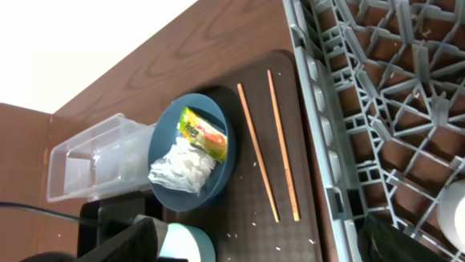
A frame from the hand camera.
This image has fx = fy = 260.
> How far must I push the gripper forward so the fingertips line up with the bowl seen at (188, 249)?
about 23.9 cm
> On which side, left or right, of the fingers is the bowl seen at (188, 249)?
left
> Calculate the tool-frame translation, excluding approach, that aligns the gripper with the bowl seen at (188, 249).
10.8 cm to the left and 26.0 cm down
